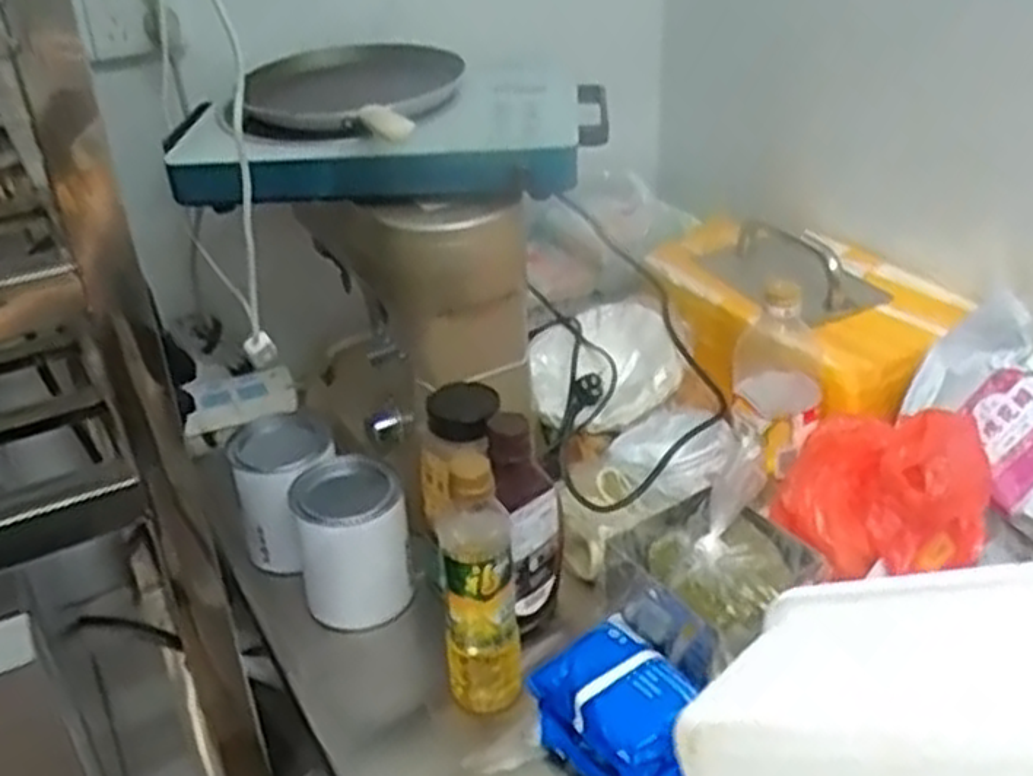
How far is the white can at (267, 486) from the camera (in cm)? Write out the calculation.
Endpoints: (280, 412), (280, 574)
True size ~ 16.1 cm
Apparent size = 574 - 412 = 162 px
Focal length ~ 1020 px
Distance = focal length * true size / apparent size = 1020 * 16.1 / 162 = 101.4 cm
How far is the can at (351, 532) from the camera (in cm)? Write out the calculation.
Endpoints: (340, 455), (372, 629)
True size ~ 16.4 cm
Apparent size = sqrt((372 - 340)**2 + (629 - 455)**2) = 177 px
Distance = focal length * true size / apparent size = 1020 * 16.4 / 177 = 94.5 cm
